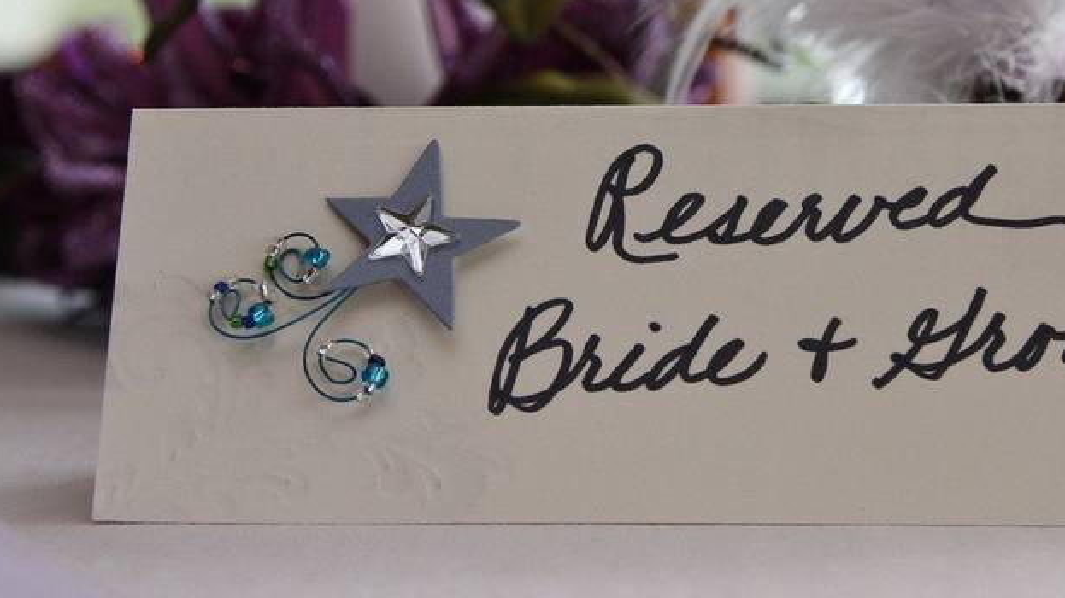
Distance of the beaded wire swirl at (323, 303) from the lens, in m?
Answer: Estimated at 0.354 m.
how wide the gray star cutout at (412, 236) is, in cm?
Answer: roughly 2.9 cm
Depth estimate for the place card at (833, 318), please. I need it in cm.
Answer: Estimated at 35.1 cm.
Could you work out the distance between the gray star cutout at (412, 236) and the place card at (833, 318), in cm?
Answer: 6.7 cm
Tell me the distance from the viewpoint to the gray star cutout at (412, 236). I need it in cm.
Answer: 35.3 cm or so.
